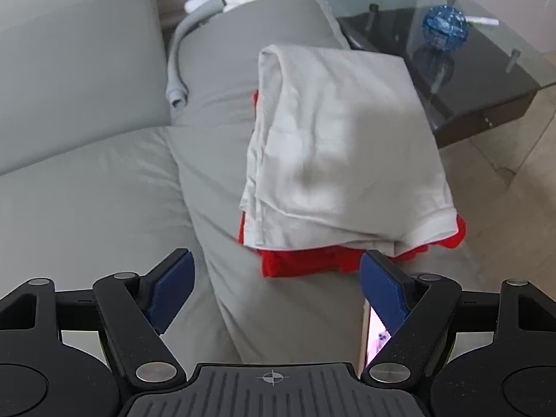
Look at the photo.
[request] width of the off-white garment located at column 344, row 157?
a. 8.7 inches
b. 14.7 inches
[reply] a
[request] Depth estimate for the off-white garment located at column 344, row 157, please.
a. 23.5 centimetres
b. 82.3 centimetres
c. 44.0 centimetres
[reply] c
